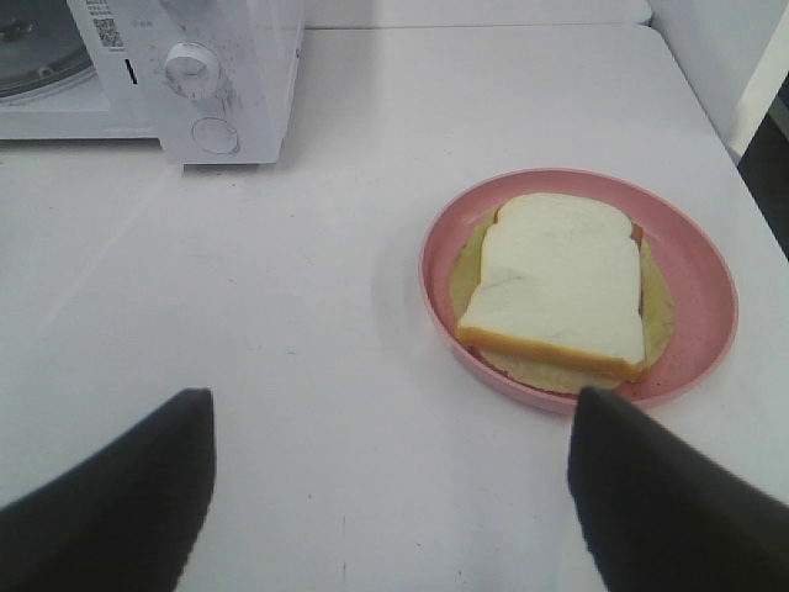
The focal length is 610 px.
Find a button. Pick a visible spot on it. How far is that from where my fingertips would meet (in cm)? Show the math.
Where the fingertips would meet: at (395, 432), depth ≈ 12.0 cm
Button: at (215, 135), depth ≈ 49.4 cm
Forward = object depth − fingertip depth = 49.4 − 12.0 = 37.4 cm
Right of the fingertips ≈ -14.4 cm
Down from the fingertips ≈ -14.1 cm
Straight-line distance = √(forward² + right² + down²) = √(37.4² + (-14.4)² + (-14.1)²) = 42.5 cm
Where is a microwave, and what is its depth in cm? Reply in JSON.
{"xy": [195, 74], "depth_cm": 43.3}
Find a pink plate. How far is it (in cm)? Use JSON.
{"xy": [697, 274], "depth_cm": 44.1}
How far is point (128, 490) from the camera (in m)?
0.083
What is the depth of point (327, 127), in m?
0.578
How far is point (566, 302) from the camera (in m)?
0.382
